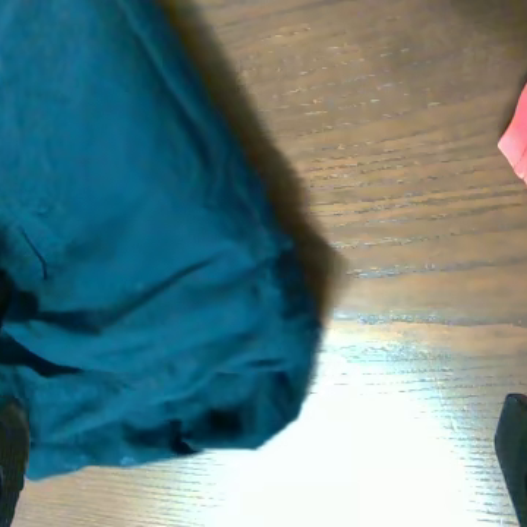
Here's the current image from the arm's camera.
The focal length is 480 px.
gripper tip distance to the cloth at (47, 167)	27.1 cm.
